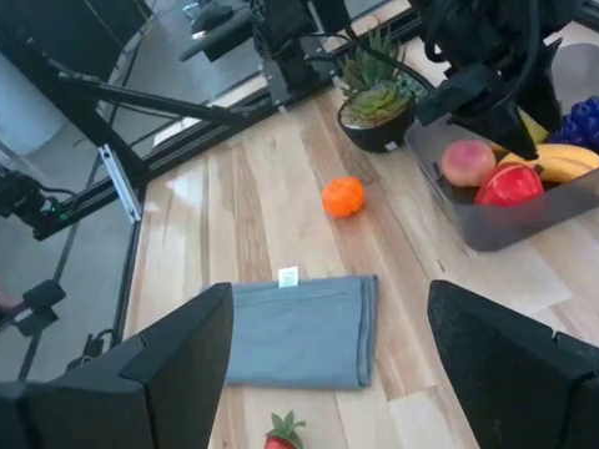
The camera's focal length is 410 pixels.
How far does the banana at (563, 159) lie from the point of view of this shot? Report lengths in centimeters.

37.7 centimeters.

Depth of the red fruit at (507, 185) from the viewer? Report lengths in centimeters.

36.8 centimeters.

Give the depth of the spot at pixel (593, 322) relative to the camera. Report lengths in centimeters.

31.7 centimeters.

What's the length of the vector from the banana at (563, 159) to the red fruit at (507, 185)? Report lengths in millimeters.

63 millimeters.

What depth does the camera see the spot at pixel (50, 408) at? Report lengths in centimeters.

3.8 centimeters.

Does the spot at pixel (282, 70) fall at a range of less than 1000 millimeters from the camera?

Yes.

